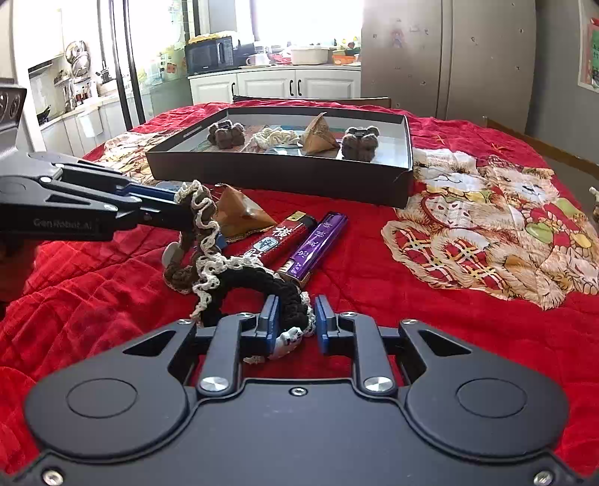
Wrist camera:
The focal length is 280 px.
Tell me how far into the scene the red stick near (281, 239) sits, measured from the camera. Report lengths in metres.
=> Looks like 0.212 m.
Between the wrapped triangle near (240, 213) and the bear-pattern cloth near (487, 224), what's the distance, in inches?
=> Roughly 9.2 in in a straight line.
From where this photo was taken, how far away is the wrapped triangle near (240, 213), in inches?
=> Depth: 8.9 in.
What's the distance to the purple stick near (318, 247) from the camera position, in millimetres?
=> I'd say 205 mm.
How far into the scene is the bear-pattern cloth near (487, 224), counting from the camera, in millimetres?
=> It's about 228 mm away.
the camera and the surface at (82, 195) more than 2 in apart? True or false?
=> true
